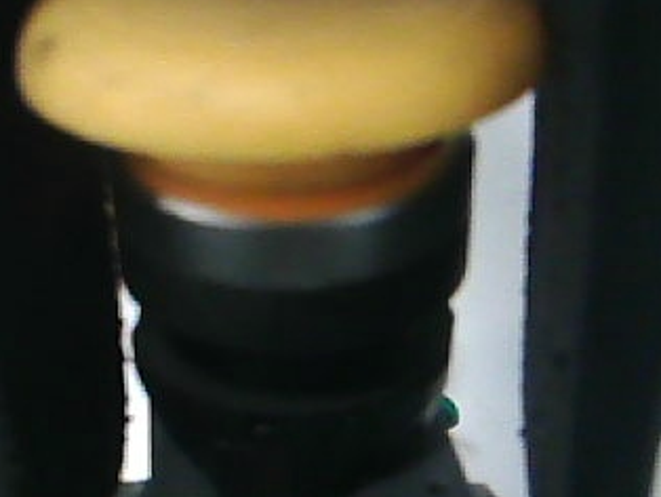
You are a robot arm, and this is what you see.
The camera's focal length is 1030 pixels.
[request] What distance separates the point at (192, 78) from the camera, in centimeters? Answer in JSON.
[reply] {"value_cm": 6.8}
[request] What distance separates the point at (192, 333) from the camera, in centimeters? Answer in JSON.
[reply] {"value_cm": 8.3}
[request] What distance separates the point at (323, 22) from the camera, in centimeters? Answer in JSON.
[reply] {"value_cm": 7.1}
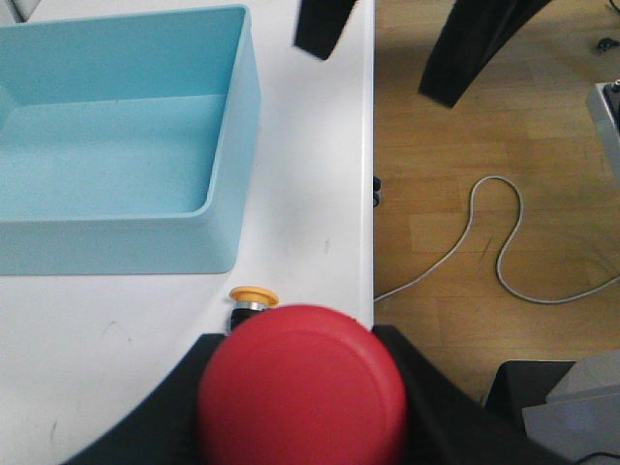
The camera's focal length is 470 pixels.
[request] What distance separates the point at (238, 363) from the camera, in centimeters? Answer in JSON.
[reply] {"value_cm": 8.4}
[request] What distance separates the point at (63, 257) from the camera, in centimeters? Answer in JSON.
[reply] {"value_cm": 39.4}
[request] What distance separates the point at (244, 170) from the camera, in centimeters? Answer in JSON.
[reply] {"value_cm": 42.4}
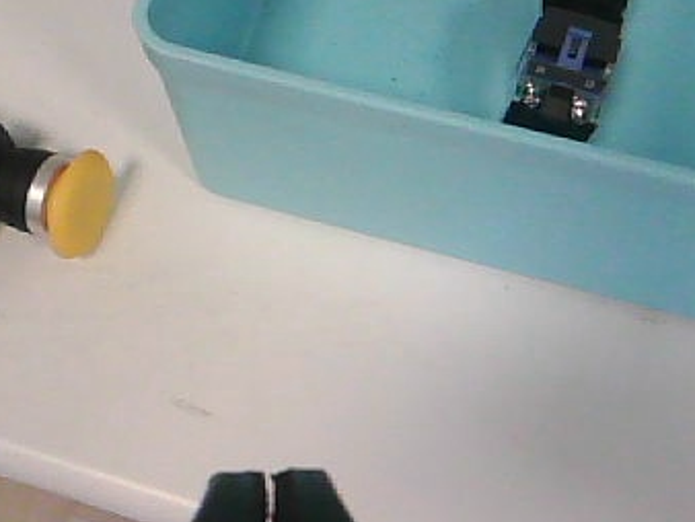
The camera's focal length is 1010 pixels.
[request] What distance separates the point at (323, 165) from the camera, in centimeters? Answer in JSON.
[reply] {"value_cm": 33.0}
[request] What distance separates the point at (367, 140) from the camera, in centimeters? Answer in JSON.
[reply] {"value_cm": 30.4}
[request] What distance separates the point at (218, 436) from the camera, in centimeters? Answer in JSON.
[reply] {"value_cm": 34.7}
